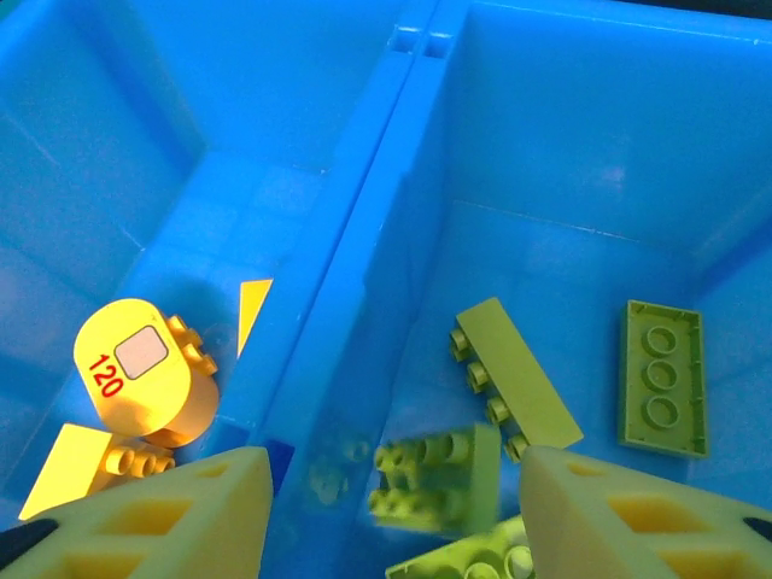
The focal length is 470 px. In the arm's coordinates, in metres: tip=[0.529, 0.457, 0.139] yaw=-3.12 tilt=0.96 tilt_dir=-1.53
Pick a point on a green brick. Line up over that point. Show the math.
Green brick: at (664, 409)
Going straight down, the gripper lands at: (405, 511)
Gap right in the image ~ 0.110 m
Gap up in the image ~ 0.037 m
Image right, in the arm's axes = (cos(yaw), sin(yaw)) = (cos(-3.12), sin(-3.12)) = (-1.000, -0.022)
Image up, in the arm's axes = (-sin(yaw), cos(yaw)) = (0.022, -1.000)
Move = gap right * image right + gap up * image up = 0.110 * (-1.000, -0.022) + 0.037 * (0.022, -1.000) = (-0.109, -0.039) m
Goal = tip + move = (0.529, 0.457) + (-0.109, -0.039) = (0.420, 0.418) m
Length of the move = sqrt((-0.109)**2 + (-0.039)**2) = 0.116 m
Lined up before moving (within 0.02 m)? 0.116 >= 0.02, so no
